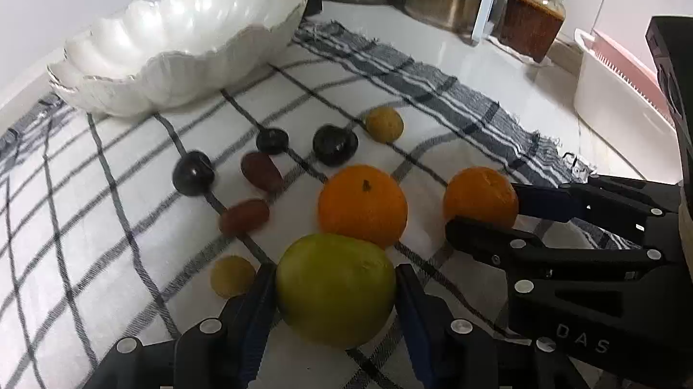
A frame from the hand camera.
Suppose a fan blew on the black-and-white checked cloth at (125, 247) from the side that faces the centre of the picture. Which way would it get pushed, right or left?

left

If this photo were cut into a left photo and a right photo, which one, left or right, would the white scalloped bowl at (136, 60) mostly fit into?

left

